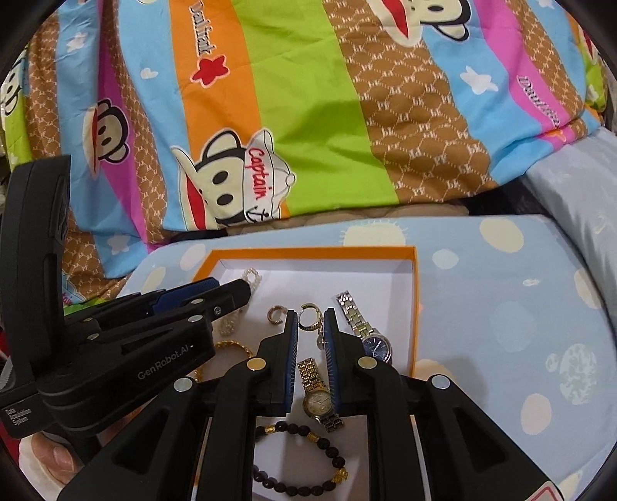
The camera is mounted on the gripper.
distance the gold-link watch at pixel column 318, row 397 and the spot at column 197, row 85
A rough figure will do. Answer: 18 inches
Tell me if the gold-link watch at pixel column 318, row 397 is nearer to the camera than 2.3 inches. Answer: No
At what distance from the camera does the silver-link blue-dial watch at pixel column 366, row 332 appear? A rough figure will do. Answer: 6 inches
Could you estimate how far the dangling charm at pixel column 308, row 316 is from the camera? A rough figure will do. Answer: 8 inches
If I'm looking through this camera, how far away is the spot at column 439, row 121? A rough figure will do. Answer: 10 inches
